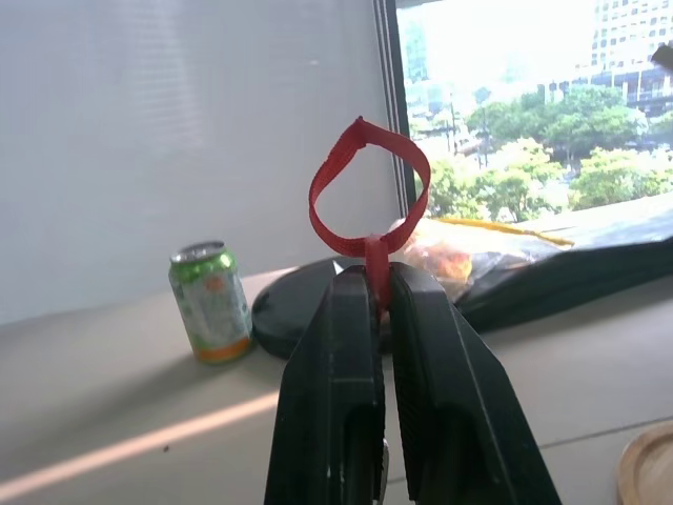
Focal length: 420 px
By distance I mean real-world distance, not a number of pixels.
distance from the point at (x=583, y=297) to the point at (x=584, y=301): 0.5 centimetres
the point at (x=500, y=257) distance to camera: 39.0 centimetres
the point at (x=442, y=326) ↔ the point at (x=661, y=363) distance: 32.2 centimetres
the point at (x=661, y=363) camera depth: 29.7 centimetres
farther from lens, the point at (x=584, y=301) or the point at (x=442, y=326): The point at (x=584, y=301)
